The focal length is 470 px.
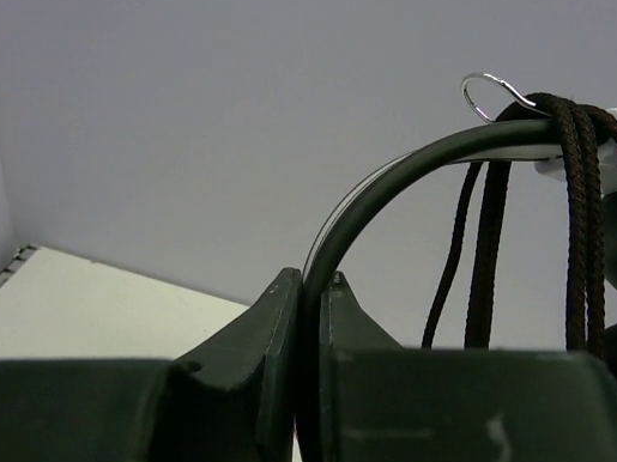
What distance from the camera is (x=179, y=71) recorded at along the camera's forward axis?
581mm

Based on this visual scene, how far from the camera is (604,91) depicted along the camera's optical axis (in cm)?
51.3

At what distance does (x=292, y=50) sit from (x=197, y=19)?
0.114 m

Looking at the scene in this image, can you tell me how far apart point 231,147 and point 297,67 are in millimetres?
146

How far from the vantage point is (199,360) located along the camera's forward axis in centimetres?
7.9

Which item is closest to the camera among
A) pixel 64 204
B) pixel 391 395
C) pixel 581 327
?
pixel 391 395

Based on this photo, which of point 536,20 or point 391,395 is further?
point 536,20

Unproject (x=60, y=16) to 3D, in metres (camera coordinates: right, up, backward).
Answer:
(-0.293, 0.255, -0.561)

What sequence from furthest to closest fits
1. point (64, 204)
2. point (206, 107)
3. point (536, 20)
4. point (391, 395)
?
point (64, 204), point (206, 107), point (536, 20), point (391, 395)

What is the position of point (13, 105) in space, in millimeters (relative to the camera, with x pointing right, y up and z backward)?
(-398, 169, -645)

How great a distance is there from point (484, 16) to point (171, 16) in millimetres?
349

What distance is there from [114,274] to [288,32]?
494mm

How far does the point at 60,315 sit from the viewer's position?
70.5 centimetres

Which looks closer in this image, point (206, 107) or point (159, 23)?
point (159, 23)

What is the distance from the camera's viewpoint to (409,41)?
515 millimetres

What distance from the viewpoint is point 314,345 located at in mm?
118

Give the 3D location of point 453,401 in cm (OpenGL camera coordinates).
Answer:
(1.0, -1.2, -3.2)

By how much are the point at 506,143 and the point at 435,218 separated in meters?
0.533

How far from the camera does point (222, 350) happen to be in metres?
0.085

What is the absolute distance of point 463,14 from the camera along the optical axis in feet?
1.605

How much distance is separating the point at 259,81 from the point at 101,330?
432 mm

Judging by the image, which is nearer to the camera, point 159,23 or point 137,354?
point 159,23

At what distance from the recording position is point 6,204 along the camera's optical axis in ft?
2.417
